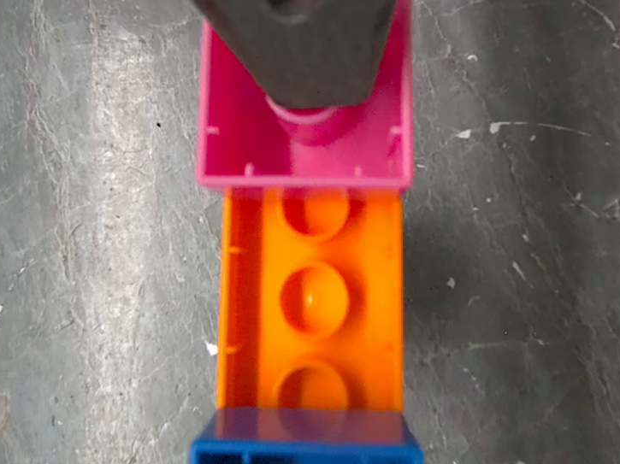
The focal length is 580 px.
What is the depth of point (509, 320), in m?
0.222
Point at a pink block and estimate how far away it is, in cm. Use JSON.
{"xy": [262, 147], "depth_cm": 9.4}
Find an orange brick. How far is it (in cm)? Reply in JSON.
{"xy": [313, 247], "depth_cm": 10.0}
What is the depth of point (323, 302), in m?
0.099
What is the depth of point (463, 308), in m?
0.224
